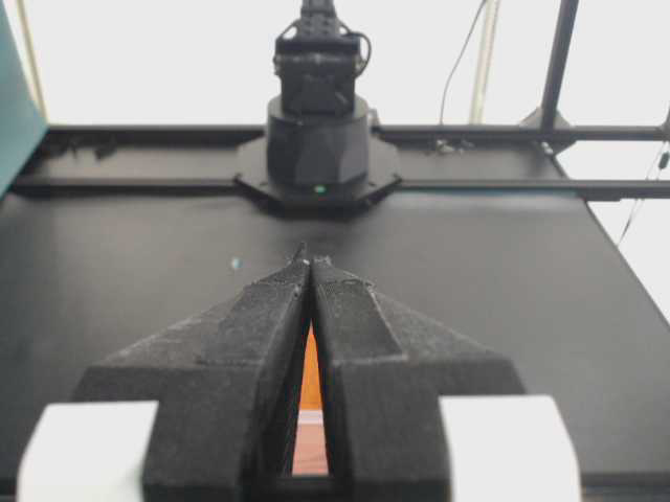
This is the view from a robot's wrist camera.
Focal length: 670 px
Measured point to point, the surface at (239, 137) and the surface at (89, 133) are 8.6 inches apart.
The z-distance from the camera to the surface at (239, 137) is 38.7 inches.
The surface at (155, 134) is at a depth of 38.5 inches.
